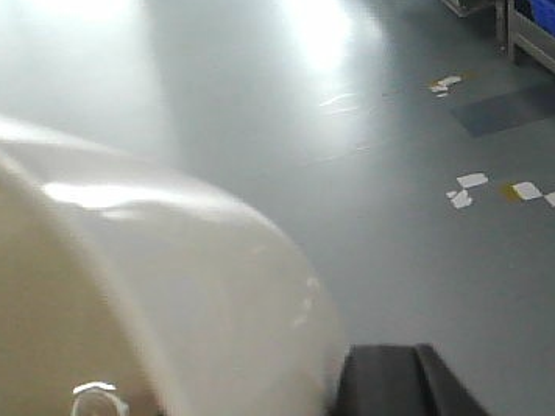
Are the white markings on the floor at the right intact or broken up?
They are broken up into separate pieces.

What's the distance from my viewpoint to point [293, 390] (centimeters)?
About 9.7 centimetres.

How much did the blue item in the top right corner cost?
Can't tell from the photo.

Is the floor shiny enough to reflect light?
Yes, bright reflections show on the floor.

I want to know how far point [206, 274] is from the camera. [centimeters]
Point [206, 274] sits about 9.4 centimetres away.

